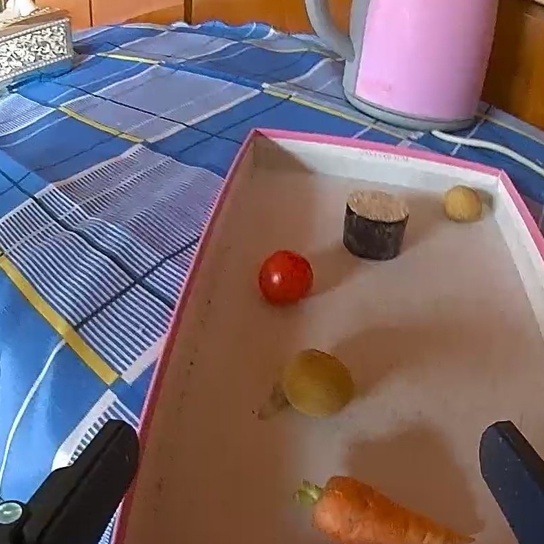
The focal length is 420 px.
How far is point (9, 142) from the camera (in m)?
0.31
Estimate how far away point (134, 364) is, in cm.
17.1
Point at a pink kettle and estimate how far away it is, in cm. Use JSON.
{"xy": [416, 48], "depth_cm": 31.4}
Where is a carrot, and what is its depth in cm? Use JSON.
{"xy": [351, 511], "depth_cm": 12.0}
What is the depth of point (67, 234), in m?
0.22
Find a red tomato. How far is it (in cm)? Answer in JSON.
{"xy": [286, 272], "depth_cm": 18.9}
